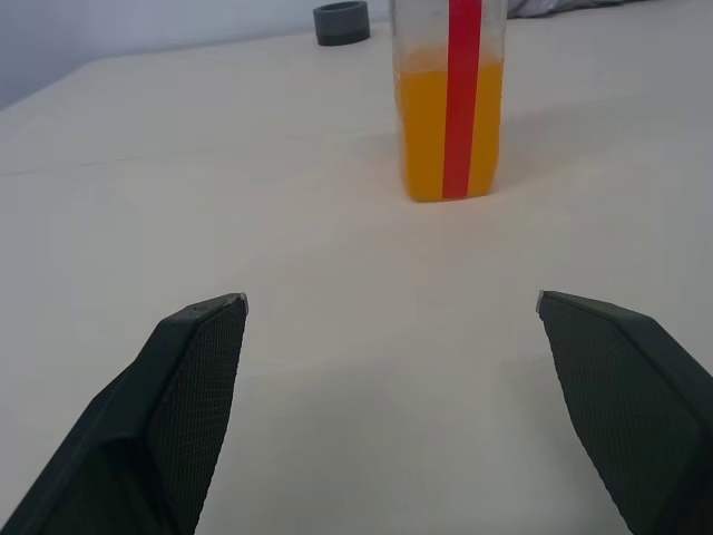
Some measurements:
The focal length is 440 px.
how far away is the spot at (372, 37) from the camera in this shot approx. 50.3 centimeters
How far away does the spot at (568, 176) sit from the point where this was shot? approx. 21.0 centimeters
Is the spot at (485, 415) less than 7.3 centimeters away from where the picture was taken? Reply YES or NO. NO
